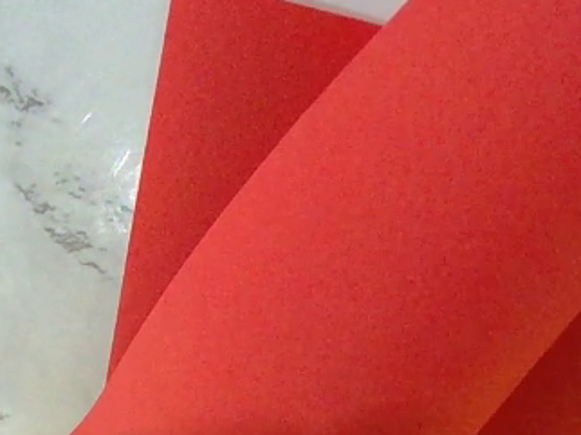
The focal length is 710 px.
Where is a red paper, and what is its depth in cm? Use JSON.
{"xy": [439, 215], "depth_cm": 6.3}
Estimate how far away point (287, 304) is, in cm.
6.9
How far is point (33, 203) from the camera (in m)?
0.09
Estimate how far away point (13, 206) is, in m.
0.09
